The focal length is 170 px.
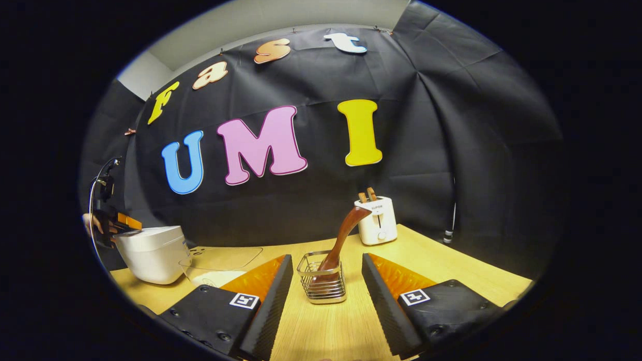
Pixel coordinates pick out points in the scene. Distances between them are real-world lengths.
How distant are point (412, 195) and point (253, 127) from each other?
76.0 centimetres

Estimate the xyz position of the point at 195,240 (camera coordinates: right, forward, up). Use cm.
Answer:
(-72.6, 68.3, -38.2)

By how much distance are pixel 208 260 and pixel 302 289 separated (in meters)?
0.55

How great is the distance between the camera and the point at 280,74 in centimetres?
63.1

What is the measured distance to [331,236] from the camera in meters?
0.71

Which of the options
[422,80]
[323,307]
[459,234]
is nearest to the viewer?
[323,307]

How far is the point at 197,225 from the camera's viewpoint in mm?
664

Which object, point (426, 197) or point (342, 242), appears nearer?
point (342, 242)

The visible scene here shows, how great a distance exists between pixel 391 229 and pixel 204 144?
2.838 ft

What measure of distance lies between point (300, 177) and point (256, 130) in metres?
0.30

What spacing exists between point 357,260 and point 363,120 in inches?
23.37

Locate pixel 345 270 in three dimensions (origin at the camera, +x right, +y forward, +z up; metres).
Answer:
(0.060, 0.355, -0.258)

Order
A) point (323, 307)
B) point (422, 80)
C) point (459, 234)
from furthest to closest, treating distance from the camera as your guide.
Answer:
point (422, 80), point (459, 234), point (323, 307)

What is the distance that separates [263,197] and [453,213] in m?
0.84

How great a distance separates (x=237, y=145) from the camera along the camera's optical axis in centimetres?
63.1

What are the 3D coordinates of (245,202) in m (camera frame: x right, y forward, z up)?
(-0.332, 0.669, -0.107)

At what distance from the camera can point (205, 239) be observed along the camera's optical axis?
0.69 metres

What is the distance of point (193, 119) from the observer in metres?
0.60

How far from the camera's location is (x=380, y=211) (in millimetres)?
490

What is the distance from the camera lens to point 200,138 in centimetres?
60.8

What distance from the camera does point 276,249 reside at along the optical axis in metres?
0.65

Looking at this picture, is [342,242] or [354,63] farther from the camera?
[354,63]
